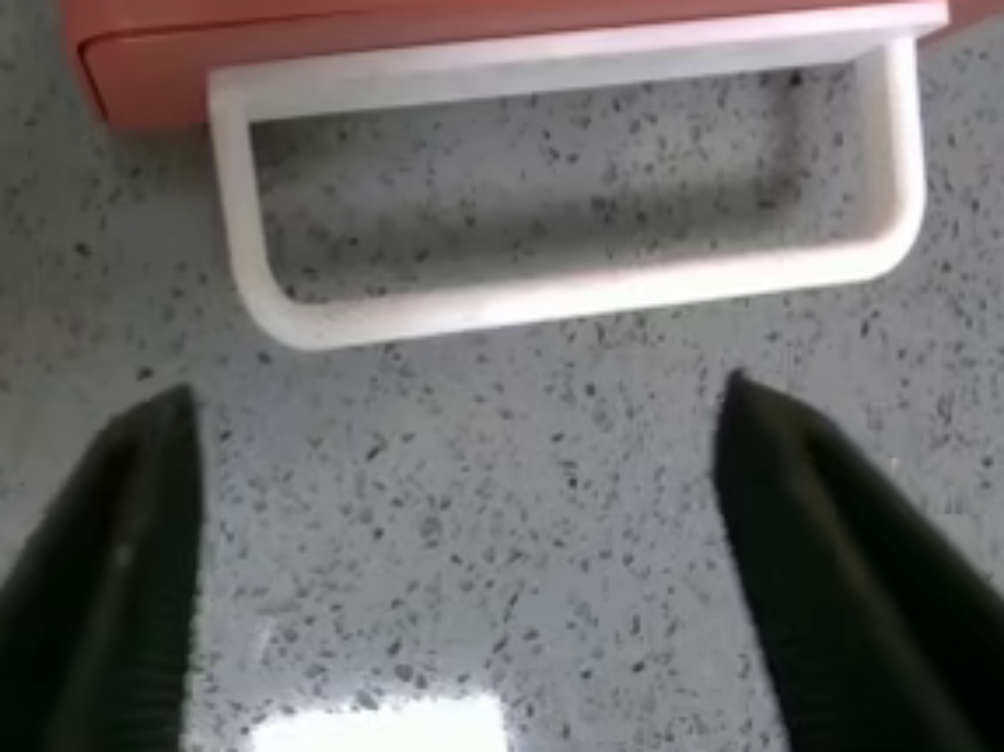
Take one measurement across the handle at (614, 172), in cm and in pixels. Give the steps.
Real span ≈ 14.8 cm
Edge pixels: (224, 214), (920, 140)
Span in the image = √((920 − 224)² + (214 − 140)²) = 700 px
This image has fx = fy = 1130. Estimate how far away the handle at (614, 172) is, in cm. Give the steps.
Distance = focal length × real span / span in the image = 1130 × 14.8 / 700 = 23.9 cm
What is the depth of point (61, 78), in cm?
25.5
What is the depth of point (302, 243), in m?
0.266
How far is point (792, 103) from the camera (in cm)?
28.1
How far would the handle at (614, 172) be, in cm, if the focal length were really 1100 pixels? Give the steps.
Distance = focal length × real span / span in the image = 1100 × 14.8 / 700 = 23.3 cm
